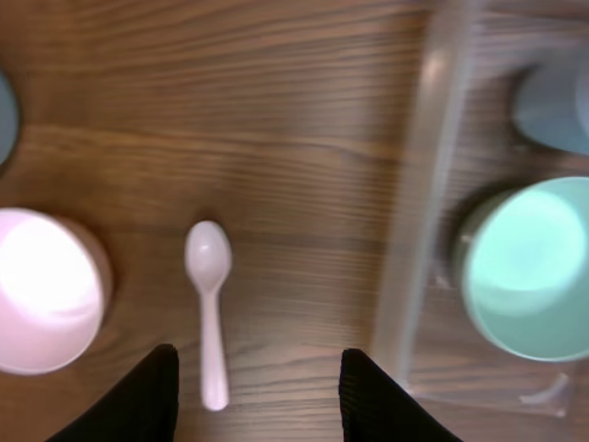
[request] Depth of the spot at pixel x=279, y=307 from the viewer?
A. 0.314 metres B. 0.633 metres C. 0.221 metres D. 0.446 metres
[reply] A
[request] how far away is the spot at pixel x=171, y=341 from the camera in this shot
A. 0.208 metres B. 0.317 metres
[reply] B
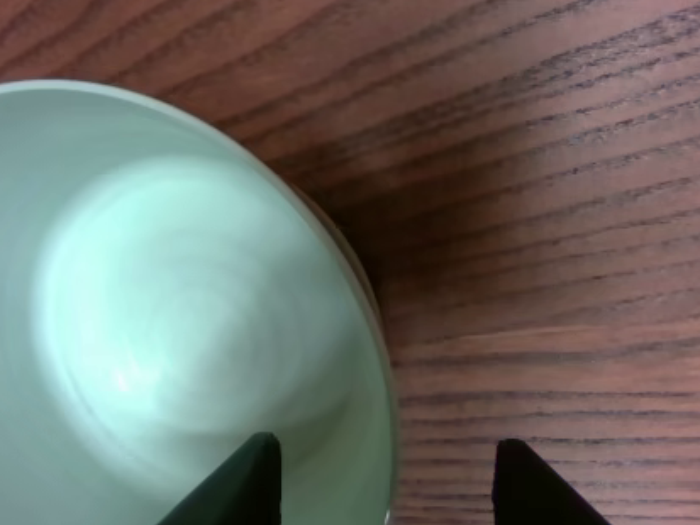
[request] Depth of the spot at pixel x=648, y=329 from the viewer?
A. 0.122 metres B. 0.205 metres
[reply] A
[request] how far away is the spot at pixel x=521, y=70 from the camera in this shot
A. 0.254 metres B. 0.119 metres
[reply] B
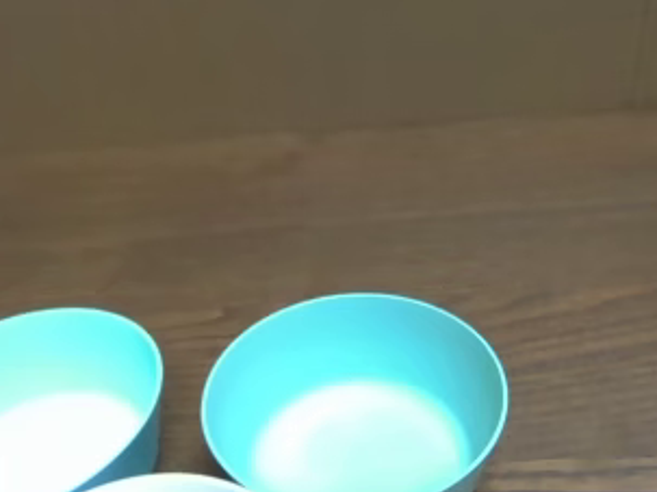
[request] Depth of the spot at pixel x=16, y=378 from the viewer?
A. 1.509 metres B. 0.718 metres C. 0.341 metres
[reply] C
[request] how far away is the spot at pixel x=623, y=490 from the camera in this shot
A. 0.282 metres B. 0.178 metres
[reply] A
